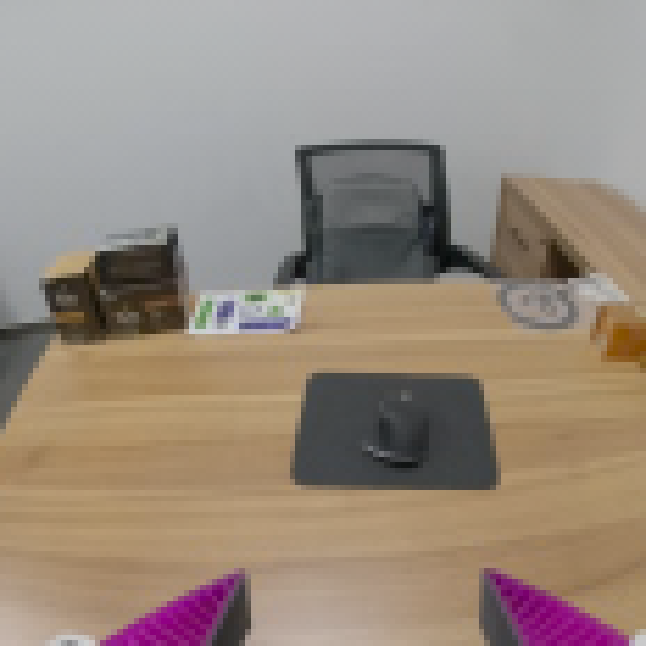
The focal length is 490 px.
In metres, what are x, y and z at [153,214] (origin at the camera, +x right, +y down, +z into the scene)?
(-0.733, -0.485, 1.985)

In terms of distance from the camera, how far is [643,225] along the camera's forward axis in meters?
1.276

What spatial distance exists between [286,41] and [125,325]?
1355 millimetres

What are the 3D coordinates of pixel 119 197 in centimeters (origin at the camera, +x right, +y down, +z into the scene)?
(-87.7, -56.4, 193.1)

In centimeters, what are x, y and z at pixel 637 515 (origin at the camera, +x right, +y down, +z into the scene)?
(39.2, 22.8, 48.0)

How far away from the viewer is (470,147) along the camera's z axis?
1.857 metres

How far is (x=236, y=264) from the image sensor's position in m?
2.135

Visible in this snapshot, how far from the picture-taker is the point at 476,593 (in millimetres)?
426

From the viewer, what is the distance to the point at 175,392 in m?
0.708

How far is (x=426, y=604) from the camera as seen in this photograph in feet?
1.384

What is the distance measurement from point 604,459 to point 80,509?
696 millimetres

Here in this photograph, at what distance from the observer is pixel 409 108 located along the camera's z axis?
1775 millimetres

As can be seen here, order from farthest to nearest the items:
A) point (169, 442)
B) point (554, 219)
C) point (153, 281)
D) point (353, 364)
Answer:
point (554, 219) → point (153, 281) → point (353, 364) → point (169, 442)

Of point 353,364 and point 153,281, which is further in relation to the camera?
point 153,281

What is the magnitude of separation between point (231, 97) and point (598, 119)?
144.9cm

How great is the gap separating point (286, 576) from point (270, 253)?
1760 mm

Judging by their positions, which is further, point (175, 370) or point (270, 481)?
point (175, 370)

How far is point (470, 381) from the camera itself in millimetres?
696

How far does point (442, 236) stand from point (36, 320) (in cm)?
203.1

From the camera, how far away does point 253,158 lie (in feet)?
6.181

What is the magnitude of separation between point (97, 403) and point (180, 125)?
144.0 cm

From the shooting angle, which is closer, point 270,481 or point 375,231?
point 270,481

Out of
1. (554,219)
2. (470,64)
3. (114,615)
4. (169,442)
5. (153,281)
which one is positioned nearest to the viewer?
(114,615)
